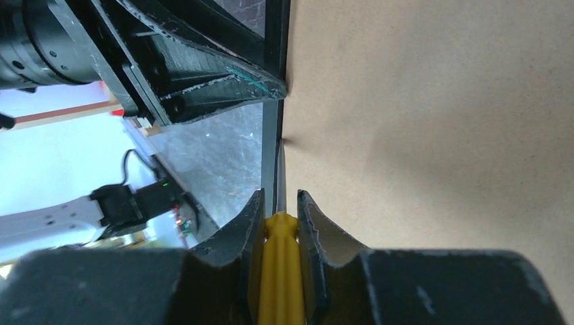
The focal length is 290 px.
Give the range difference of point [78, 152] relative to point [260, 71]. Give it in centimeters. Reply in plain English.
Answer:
Roughly 54.4 cm farther from the camera.
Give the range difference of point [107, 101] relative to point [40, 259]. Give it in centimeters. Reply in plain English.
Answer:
Roughly 56.2 cm farther from the camera.
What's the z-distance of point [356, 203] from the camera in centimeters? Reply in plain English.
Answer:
Looks like 19.2 cm.
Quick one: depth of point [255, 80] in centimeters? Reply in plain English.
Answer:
Depth: 18.7 cm.
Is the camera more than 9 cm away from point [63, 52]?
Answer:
Yes.
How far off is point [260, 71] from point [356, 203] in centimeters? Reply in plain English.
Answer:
I get 10.5 cm.
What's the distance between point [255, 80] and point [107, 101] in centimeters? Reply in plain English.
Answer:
Roughly 54.0 cm.
